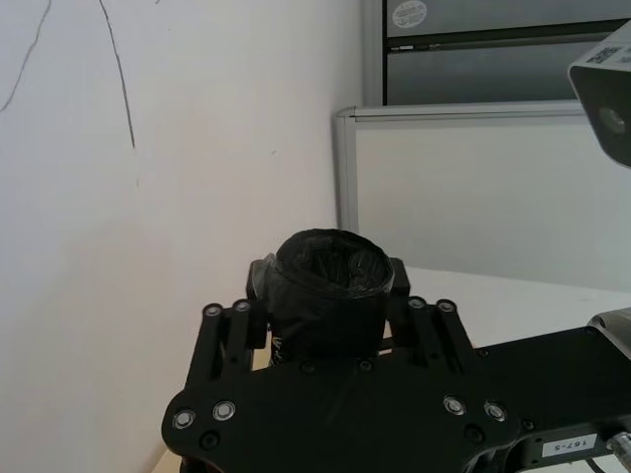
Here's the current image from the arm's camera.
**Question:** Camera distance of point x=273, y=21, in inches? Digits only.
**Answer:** 17.6

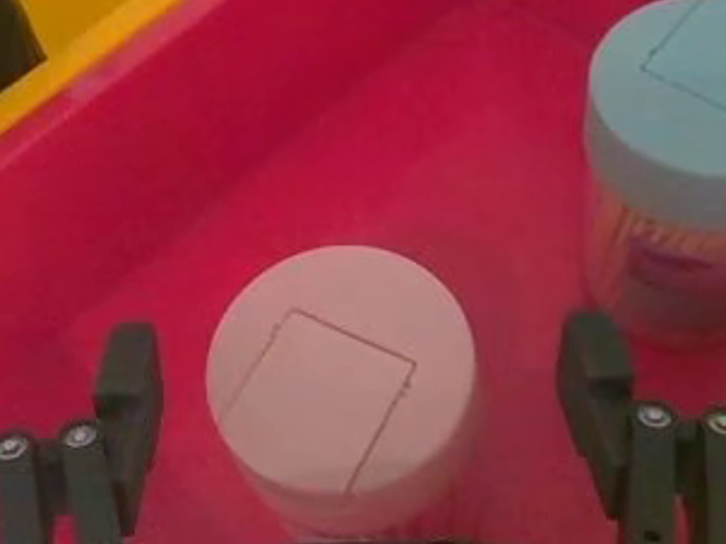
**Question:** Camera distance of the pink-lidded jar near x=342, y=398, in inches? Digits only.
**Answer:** 6.6

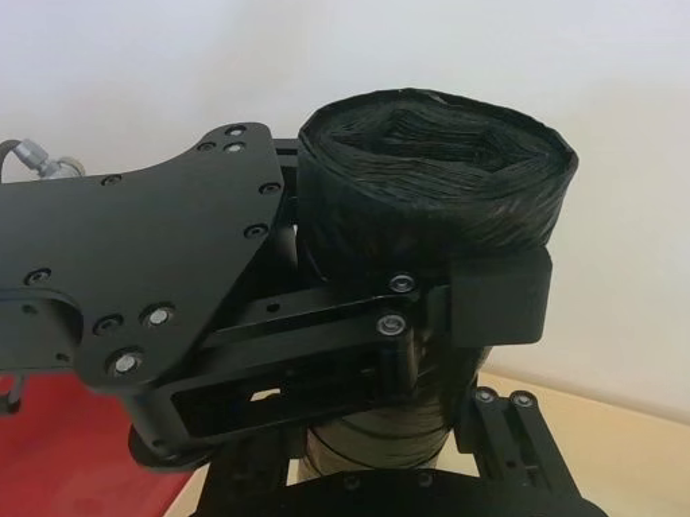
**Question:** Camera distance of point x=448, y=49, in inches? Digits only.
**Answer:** 9.9

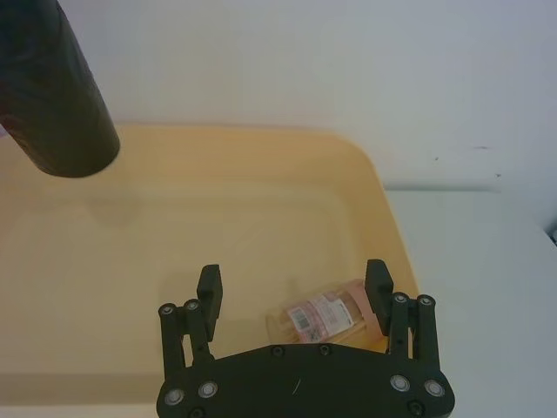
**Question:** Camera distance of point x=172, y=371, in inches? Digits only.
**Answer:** 4.7

